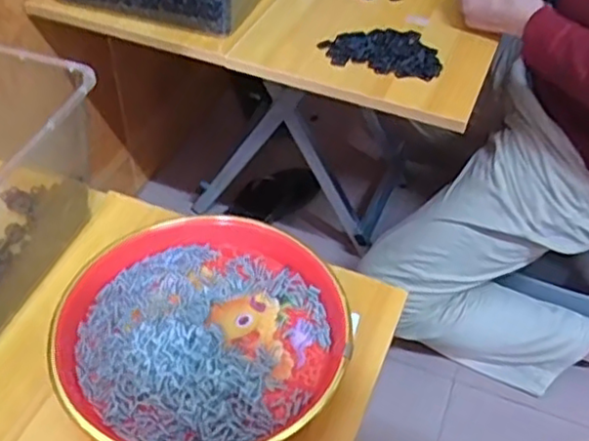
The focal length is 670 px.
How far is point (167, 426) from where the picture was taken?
46.3cm

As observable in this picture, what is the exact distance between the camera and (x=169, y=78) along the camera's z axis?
49.89 inches

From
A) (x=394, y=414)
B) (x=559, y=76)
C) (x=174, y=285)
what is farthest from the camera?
(x=394, y=414)

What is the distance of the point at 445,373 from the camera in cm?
102.5

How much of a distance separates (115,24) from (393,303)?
0.485 metres

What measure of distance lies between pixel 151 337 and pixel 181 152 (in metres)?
0.938

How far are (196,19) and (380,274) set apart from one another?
423 mm

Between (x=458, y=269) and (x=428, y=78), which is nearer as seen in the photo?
(x=428, y=78)

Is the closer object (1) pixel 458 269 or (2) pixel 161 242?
(2) pixel 161 242

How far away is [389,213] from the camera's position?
126.9 centimetres

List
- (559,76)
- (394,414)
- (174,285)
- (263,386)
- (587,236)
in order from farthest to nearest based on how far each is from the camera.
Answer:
1. (394,414)
2. (587,236)
3. (559,76)
4. (174,285)
5. (263,386)

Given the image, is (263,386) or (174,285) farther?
(174,285)

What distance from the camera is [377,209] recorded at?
114.6 centimetres

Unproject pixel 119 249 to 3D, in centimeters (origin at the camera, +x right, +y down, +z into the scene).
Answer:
(-14.4, 2.4, 55.4)

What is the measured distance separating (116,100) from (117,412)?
67.0 cm

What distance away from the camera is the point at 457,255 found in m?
0.891

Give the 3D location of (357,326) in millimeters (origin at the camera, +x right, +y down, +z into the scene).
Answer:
(51, 85, 534)

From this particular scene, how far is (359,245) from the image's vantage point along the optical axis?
114.0 cm

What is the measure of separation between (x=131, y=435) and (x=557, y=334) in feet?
2.246

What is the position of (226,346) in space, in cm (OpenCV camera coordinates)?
(-5.2, 9.7, 50.8)

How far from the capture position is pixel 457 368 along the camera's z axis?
3.370 ft

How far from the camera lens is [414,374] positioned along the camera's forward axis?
1.017 meters

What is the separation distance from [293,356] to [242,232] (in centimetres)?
11.9
